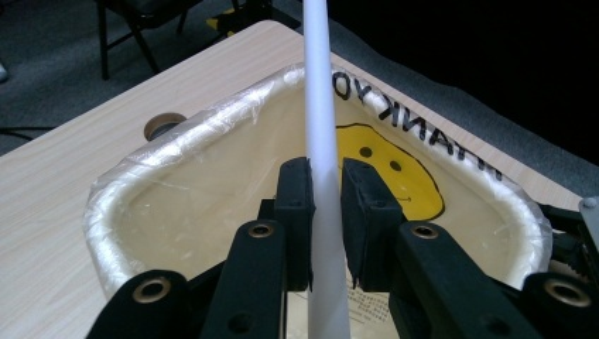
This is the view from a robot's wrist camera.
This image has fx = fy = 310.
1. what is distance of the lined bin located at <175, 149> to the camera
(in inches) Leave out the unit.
5.8
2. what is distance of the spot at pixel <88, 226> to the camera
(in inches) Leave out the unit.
4.9
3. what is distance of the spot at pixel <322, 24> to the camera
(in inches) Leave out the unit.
6.4
